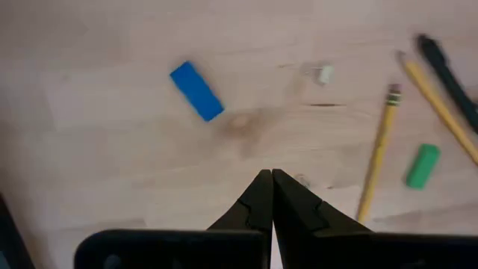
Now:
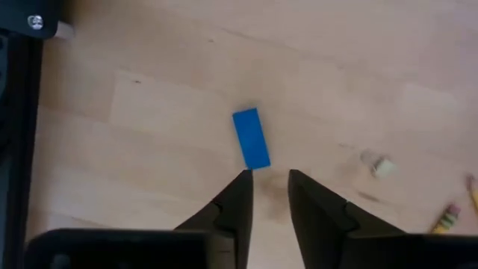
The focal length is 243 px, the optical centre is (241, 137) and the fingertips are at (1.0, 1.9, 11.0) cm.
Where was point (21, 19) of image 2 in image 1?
out of view
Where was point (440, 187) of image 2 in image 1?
[378, 71]
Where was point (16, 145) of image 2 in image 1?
out of view
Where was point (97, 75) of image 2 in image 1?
[21, 86]
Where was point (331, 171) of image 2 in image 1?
[281, 94]
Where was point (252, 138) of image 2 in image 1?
[197, 90]
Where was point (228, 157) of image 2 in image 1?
[184, 116]
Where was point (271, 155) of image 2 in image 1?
[221, 100]
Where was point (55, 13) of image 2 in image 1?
out of view
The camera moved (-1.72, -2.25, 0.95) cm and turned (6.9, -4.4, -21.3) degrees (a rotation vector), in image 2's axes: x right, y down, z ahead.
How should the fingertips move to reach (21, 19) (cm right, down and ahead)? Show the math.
Same point in image 1: out of view, so can't triangulate
Depth: about 15.8 cm
Right of the camera: about -14.5 cm
Down from the camera: about -7.8 cm
Offset = (right, down, depth) - fingertips = (-14.5, -7.8, 15.8) - (1.0, 1.9, 11.0) = (-15.5, -9.7, 4.8) cm
Between the fingers? no
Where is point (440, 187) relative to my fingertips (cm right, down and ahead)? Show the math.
Same point in image 1: (378, 71)
Lens distortion: small
Corrected for the turn = (378, 71) rotated by (-6.9, 4.4, 21.3) degrees = (412, 158)
Parallax in y = 158 - 187 = -29 px
Pixels from centre = 158 - 137 = 21 px
Depth = (focal length * move down - pixels from centre * move ahead) / parallax = (243 * (-2.25) - 21 * 0.95) / (-29) = (-546.75 - 19.95) / (-29) = -566.7 / (-29) = 19.5 cm
Right of the camera: about 16.2 cm
Down from the camera: about 4.2 cm
Offset = (right, down, depth) - fingertips = (16.2, 4.2, 19.5) - (1.0, 1.9, 11.0) = (15.2, 2.3, 8.5) cm
Between the fingers? no
